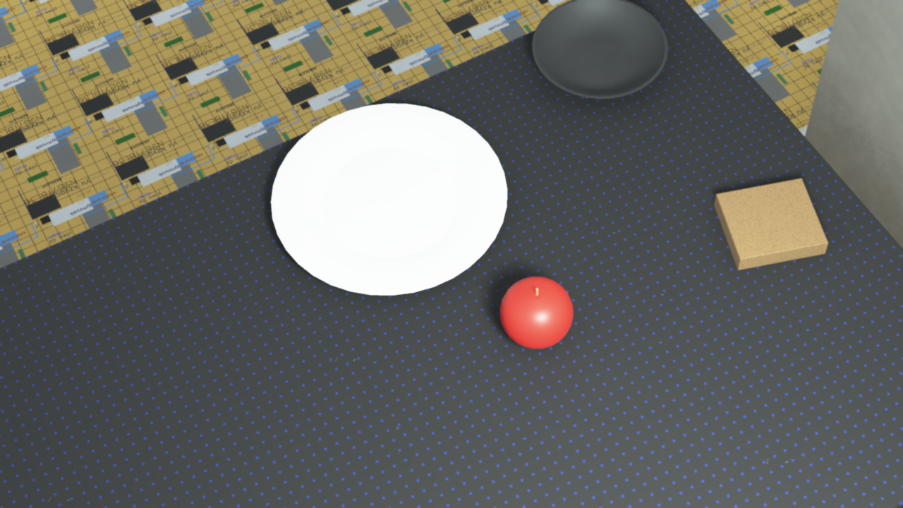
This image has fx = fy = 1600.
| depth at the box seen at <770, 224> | 1.68 m |
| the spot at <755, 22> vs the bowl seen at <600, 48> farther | the spot at <755, 22> |
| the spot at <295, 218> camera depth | 1.72 m |
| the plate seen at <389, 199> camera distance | 1.74 m |
